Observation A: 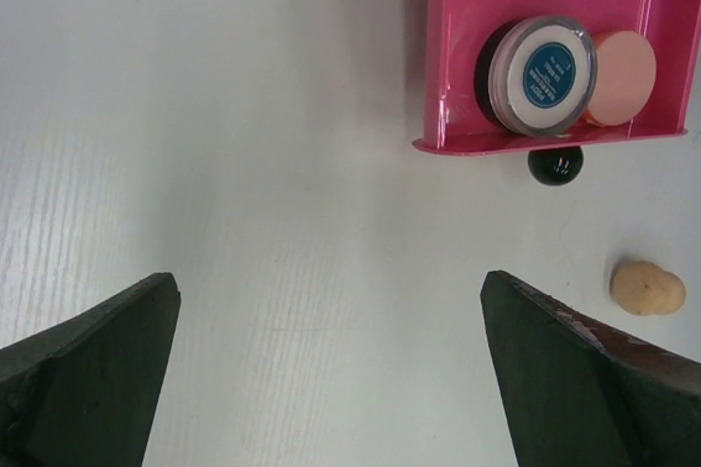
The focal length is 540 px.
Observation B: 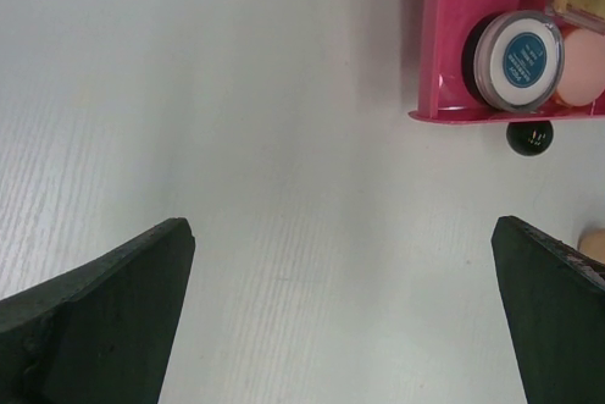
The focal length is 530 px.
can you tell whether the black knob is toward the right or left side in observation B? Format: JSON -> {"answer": "right"}
